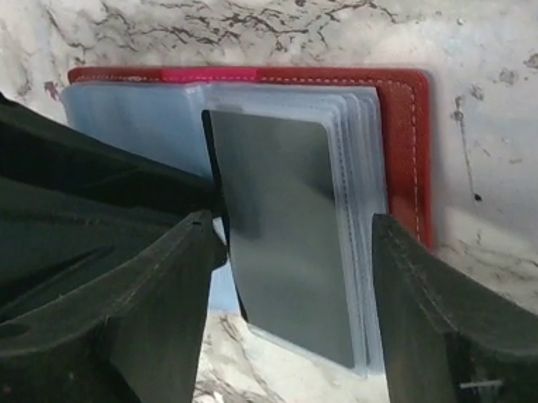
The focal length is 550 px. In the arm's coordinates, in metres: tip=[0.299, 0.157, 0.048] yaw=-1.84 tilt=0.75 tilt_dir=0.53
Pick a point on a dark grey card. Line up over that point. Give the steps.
Dark grey card: pixel (272, 159)
Going straight down, the gripper lands at: (326, 200)
Gap right in the picture ≈ -0.020 m
Gap up in the picture ≈ 0.009 m
Picture right, in the arm's axes = (cos(yaw), sin(yaw)) = (cos(-1.84), sin(-1.84)) = (-0.266, -0.964)
Picture up, in the arm's axes = (-sin(yaw), cos(yaw)) = (0.964, -0.266)
Move = gap right * picture right + gap up * picture up = -0.020 * (-0.266, -0.964) + 0.009 * (0.964, -0.266) = (0.014, 0.017) m
Goal = tip + move = (0.299, 0.157) + (0.014, 0.017) = (0.313, 0.174) m
Length of the move = sqrt(0.014^2 + 0.017^2) = 0.022 m
Lined up before the move (within 0.02 m)? 0.022 >= 0.02, so no
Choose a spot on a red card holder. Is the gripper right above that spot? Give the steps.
Red card holder: pixel (403, 89)
Going straight down, the gripper lands at: (326, 200)
Gap right in the picture ≈ 0.017 m
Gap up in the picture ≈ 0.033 m
Picture right, in the arm's axes = (cos(yaw), sin(yaw)) = (cos(-1.84), sin(-1.84)) = (-0.266, -0.964)
Picture up, in the arm's axes = (-sin(yaw), cos(yaw)) = (0.964, -0.266)
Move = gap right * picture right + gap up * picture up = 0.017 * (-0.266, -0.964) + 0.033 * (0.964, -0.266) = (0.027, -0.025) m
Goal = tip + move = (0.299, 0.157) + (0.027, -0.025) = (0.326, 0.132) m
Length of the move = sqrt(0.027^2 + (-0.025)^2) = 0.037 m
Lined up (within 0.02 m)? 0.037 >= 0.02, so no
